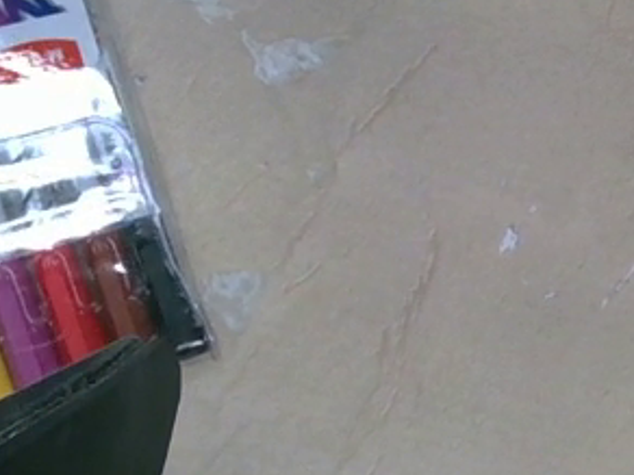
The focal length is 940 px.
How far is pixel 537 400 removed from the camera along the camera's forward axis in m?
0.294

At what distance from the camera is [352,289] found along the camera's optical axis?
0.924ft

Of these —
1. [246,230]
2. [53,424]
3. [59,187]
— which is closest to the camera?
[53,424]

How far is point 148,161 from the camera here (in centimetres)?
27.0

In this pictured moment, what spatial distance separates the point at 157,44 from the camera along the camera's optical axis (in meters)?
0.269

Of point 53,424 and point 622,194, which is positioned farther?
point 622,194

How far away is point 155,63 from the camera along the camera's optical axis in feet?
0.881

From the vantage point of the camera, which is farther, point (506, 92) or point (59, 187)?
point (506, 92)

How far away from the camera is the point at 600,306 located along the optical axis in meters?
0.295

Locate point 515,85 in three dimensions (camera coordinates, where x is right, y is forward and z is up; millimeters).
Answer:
(62, 285, 48)

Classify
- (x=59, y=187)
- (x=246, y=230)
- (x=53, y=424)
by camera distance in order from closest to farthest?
(x=53, y=424) → (x=59, y=187) → (x=246, y=230)

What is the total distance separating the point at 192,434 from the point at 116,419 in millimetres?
149

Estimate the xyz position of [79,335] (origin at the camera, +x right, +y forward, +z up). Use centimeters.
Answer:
(-5.9, 25.7, -2.5)

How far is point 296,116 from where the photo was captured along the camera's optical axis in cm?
27.5

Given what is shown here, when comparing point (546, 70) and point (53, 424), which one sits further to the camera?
point (546, 70)

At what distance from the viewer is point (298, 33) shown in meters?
0.274

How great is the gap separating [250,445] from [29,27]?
129mm

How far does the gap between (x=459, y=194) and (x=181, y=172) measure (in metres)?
0.082

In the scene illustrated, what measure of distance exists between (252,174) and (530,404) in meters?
0.113

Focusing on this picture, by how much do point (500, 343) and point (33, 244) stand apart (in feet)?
0.449

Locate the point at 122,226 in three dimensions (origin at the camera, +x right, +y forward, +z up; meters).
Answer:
(-0.049, 0.258, 0.003)

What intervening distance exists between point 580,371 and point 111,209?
0.152 meters

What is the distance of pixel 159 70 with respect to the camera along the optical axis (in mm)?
269
